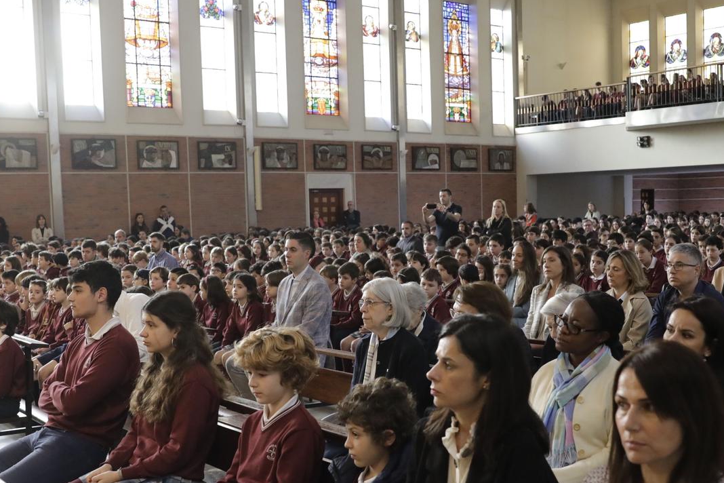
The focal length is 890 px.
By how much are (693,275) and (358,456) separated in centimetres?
327

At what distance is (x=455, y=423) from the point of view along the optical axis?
241cm

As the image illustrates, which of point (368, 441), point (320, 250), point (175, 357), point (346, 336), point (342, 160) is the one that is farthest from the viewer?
point (342, 160)

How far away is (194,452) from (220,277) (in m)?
5.78

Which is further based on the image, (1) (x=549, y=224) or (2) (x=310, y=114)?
(2) (x=310, y=114)

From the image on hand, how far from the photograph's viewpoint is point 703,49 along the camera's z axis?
26197mm

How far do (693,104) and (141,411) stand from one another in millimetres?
19146

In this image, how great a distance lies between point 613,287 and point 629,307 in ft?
0.52

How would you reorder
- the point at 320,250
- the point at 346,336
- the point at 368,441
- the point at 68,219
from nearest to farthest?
the point at 368,441, the point at 346,336, the point at 320,250, the point at 68,219

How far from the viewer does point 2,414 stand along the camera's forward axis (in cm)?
537

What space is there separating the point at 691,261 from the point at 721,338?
231 centimetres

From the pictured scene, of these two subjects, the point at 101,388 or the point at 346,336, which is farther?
the point at 346,336

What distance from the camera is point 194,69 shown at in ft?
70.2

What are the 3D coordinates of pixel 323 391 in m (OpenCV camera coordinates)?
(-0.23, 0.90, 5.36)

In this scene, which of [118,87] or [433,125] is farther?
[433,125]

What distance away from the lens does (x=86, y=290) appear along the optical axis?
14.3 ft

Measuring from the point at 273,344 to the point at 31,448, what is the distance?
1865 mm

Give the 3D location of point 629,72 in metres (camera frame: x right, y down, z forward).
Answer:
(8.47, -5.33, 28.32)

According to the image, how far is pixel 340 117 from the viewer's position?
78.0ft

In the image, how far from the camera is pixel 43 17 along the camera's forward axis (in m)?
19.6

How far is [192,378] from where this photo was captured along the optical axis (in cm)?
367

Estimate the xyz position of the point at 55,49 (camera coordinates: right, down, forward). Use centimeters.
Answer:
(-652, -406, 1970)

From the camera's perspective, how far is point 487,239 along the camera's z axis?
10.6 meters
